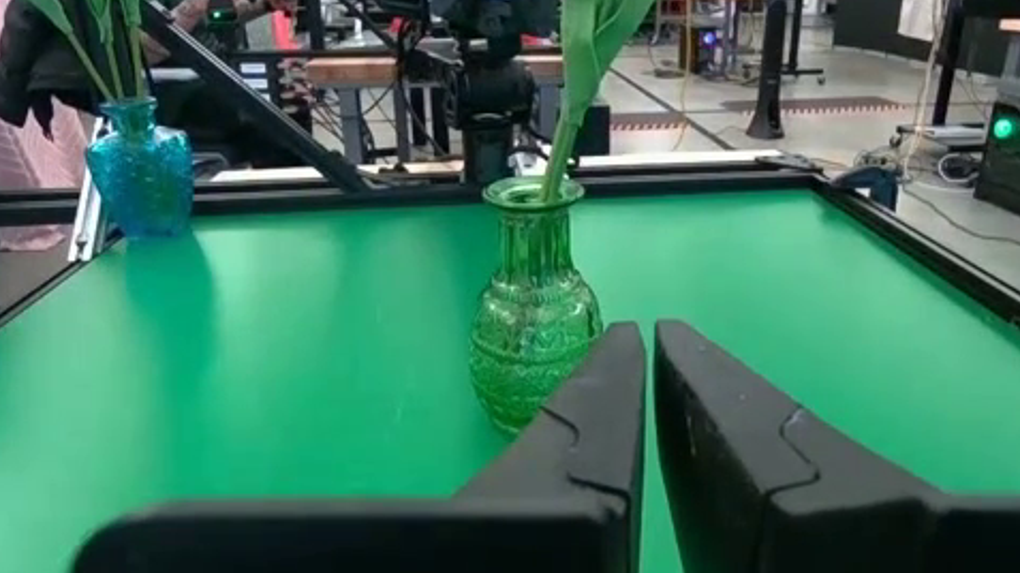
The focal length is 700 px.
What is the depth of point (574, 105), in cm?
31.1
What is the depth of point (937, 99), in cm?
415.5
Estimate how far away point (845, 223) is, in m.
0.692
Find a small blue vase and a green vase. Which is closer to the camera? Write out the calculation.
Small blue vase: pixel (140, 152), depth ≈ 63.1 cm
Green vase: pixel (539, 323), depth ≈ 34.0 cm
Compare the depths: 34.0 < 63.1
Closer: green vase
